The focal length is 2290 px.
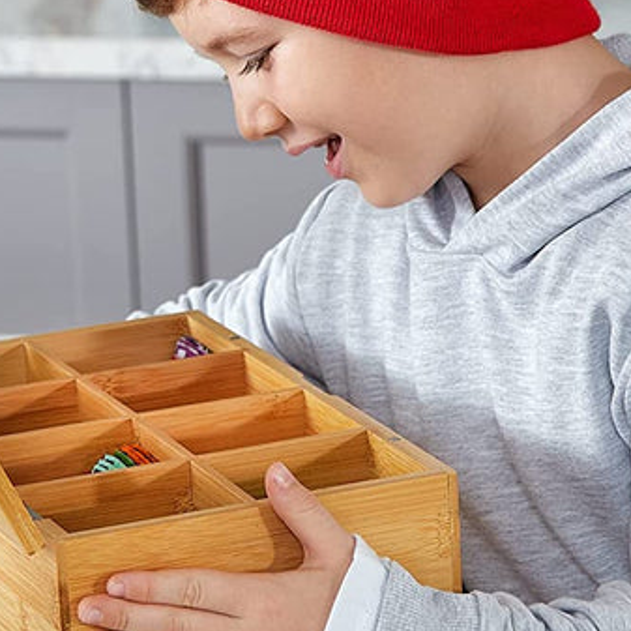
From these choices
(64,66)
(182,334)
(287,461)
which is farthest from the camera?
(64,66)

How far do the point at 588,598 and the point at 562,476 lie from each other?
0.07 metres

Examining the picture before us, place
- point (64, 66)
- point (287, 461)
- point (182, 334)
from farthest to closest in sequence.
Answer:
point (64, 66), point (182, 334), point (287, 461)

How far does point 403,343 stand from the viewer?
1.34 meters

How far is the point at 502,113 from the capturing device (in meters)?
1.30

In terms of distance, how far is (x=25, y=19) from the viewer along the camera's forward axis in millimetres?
2404

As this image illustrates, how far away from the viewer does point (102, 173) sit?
7.85ft

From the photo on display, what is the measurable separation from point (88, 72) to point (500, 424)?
115 cm

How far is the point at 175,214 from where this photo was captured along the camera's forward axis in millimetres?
2381

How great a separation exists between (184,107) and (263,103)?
110 centimetres

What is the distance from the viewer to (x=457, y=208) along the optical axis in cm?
136

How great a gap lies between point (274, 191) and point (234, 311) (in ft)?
2.96

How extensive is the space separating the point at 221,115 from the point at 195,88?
0.04m

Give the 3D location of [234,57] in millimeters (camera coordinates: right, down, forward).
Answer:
(-44, -142, 1251)

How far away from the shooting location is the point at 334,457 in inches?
44.3

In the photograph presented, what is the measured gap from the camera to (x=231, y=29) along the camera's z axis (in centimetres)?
123

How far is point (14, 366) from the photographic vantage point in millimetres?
1271

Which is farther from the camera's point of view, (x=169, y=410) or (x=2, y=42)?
(x=2, y=42)

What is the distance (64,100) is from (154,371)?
46.3 inches

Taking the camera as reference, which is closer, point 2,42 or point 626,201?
point 626,201

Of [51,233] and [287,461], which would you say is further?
[51,233]

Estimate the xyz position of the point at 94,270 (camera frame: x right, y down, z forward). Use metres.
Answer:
(-0.24, -0.05, 2.44)

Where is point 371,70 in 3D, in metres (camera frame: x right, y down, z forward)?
(0.03, -0.13, 1.23)
